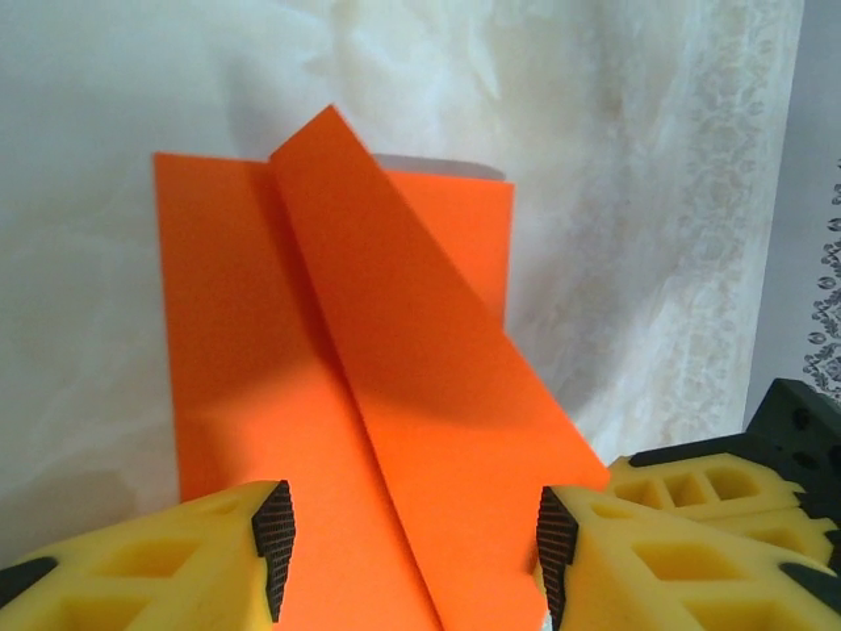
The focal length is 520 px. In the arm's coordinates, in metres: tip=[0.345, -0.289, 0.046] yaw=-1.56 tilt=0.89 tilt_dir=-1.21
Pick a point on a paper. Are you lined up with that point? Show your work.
Paper: pixel (355, 395)
Going straight down, the gripper lands at: (312, 460)
Offset right in the image ~ 0.008 m
Offset up in the image ~ 0.014 m
Image right, in the arm's axes = (cos(yaw), sin(yaw)) = (cos(-1.56), sin(-1.56)) = (0.011, -1.000)
Image up, in the arm's axes = (-sin(yaw), cos(yaw)) = (1.000, 0.011)
Move = offset right * image right + offset up * image up = 0.008 * (0.011, -1.000) + 0.014 * (1.000, 0.011) = (0.014, -0.008) m
New position = tip + move = (0.345, -0.289) + (0.014, -0.008) = (0.359, -0.297) m
Length of the move = sqrt(0.014**2 + (-0.008)**2) = 0.016 m
Lined up (within 0.02 m)? 0.016 < 0.02, so yes
